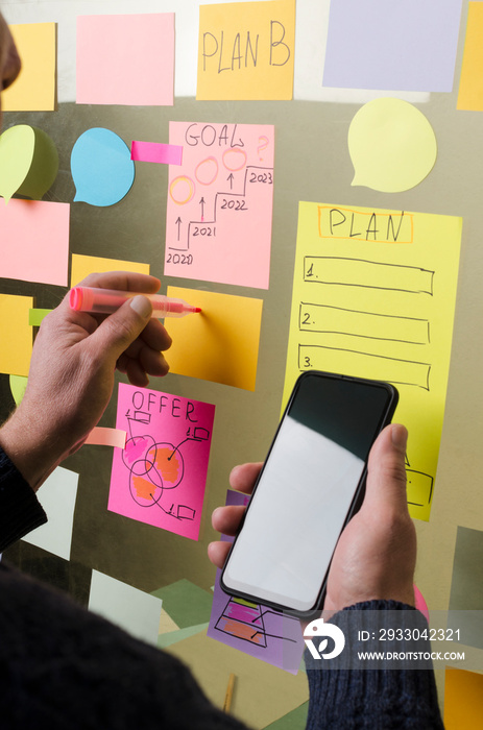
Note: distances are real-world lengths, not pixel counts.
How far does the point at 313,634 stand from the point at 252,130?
0.43 m

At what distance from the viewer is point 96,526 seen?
694mm

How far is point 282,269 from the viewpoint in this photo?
0.53 metres

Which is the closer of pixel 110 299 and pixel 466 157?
pixel 466 157

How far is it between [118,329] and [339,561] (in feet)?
0.94

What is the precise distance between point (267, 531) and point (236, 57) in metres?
0.42

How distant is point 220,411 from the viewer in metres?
0.59

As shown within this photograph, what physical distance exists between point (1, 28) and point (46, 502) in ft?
1.74

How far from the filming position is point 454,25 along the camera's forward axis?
0.43 meters

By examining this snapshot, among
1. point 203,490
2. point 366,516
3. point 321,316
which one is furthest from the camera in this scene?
point 203,490

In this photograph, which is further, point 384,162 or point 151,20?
point 151,20

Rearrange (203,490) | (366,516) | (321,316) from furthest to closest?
1. (203,490)
2. (321,316)
3. (366,516)

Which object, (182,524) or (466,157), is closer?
(466,157)

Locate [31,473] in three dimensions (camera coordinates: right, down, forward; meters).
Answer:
(-0.20, 0.11, 0.56)

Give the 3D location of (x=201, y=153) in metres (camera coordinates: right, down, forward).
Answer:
(-0.04, -0.20, 0.56)

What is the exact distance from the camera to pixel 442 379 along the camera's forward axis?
0.47 metres

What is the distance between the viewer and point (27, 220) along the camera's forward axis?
2.27 feet

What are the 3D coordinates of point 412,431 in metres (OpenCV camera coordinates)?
(0.14, 0.06, 0.48)

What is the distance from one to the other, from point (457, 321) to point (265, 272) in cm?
18

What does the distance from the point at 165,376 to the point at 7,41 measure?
1.09ft

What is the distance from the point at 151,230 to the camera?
23.8 inches

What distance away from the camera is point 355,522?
437 millimetres

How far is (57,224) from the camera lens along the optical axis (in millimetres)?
670
